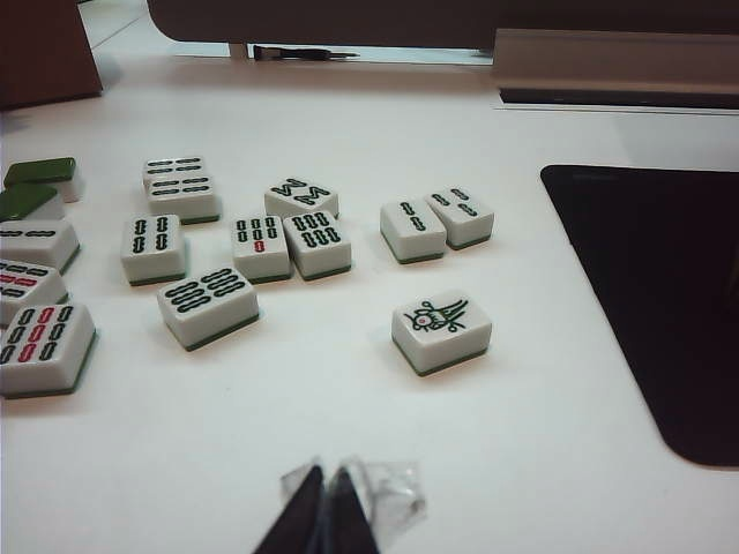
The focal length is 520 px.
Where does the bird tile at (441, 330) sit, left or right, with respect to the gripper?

right

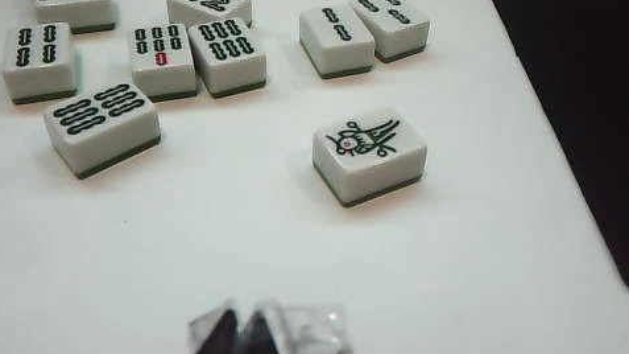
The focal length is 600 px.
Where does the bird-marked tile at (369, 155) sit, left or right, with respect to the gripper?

right

